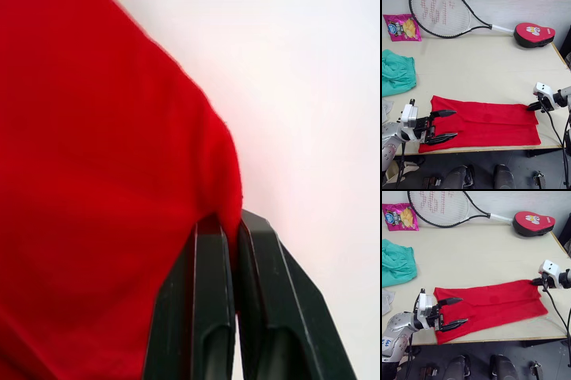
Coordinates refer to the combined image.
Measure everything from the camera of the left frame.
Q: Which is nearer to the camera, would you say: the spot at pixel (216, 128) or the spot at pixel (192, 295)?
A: the spot at pixel (192, 295)
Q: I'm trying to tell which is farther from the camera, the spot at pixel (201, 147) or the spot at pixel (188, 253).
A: the spot at pixel (201, 147)
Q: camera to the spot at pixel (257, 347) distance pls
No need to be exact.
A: 6 centimetres
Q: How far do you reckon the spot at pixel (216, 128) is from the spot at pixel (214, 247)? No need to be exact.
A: 5 centimetres
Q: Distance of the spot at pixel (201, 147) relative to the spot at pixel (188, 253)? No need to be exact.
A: 4 centimetres
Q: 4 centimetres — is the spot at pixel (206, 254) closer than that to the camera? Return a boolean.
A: false
